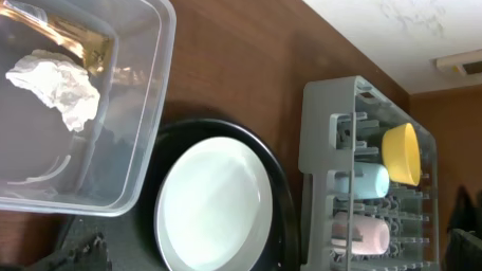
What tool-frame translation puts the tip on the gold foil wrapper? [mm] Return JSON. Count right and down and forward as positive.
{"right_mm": -174, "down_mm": -3, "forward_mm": 245}
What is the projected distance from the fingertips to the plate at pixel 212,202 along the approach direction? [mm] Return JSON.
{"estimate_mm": 286}
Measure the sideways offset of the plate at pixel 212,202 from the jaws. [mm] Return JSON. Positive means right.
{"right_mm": -85}
